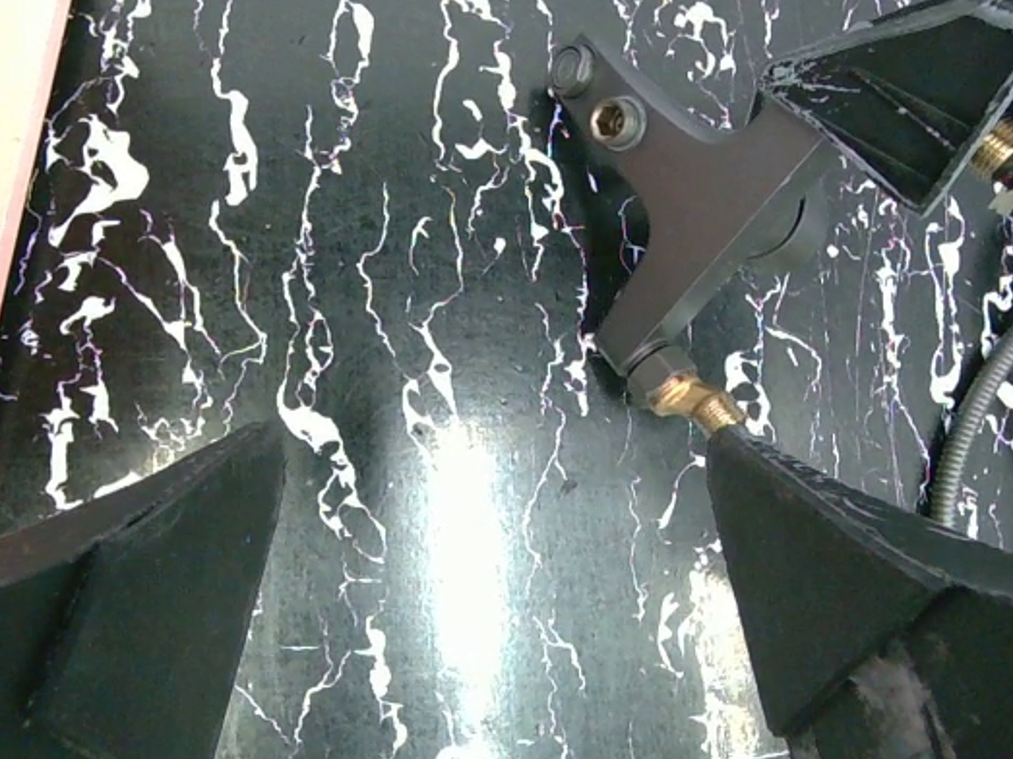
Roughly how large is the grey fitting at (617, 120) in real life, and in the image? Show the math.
True span ≈ 2.3 cm
Opposite edges: (617, 97), (617, 151)
Span in pixels = 151 - 97 = 54 px
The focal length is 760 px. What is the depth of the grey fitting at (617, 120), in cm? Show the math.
Distance from the camera = focal length * true span / span in pixels = 760 * 2.3 / 54 = 32.4 cm
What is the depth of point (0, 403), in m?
0.303
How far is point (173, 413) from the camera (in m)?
0.319
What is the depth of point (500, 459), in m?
0.353
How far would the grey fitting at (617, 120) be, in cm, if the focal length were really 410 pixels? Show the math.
Distance from the camera = focal length * true span / span in pixels = 410 * 2.3 / 54 = 17.5 cm
